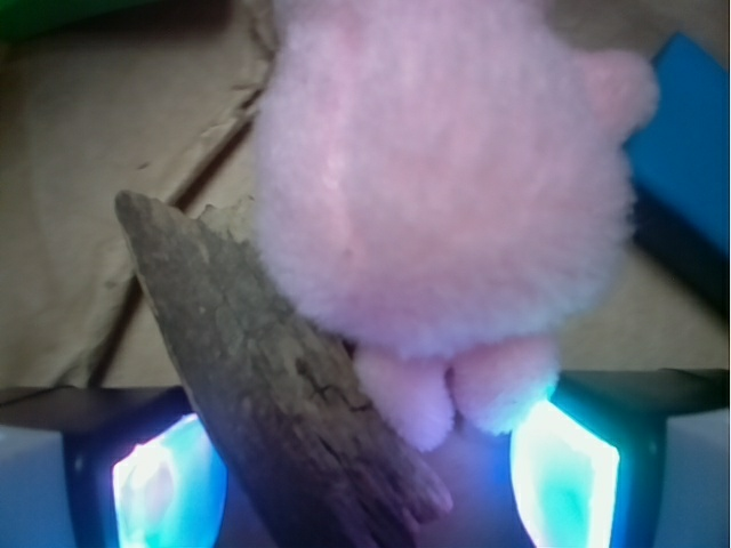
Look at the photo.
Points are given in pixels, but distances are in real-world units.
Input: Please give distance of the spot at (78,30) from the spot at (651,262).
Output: 5.0 inches
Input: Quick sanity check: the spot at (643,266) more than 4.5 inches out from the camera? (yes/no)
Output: No
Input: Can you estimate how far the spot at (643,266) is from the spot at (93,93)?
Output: 4.4 inches
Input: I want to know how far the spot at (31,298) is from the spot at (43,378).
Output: 0.6 inches
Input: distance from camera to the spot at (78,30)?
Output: 3.0 inches
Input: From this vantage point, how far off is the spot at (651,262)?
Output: 2.5 inches
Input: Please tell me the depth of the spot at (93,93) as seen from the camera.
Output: 2.9 inches
